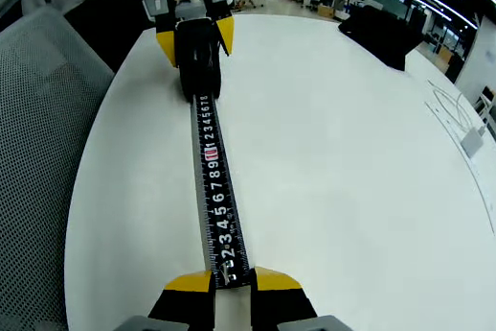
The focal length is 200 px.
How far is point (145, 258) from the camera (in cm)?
13.2
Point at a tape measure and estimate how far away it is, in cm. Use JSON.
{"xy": [226, 250], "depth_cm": 12.7}
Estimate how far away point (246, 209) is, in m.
0.15
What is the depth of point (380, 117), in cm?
20.7
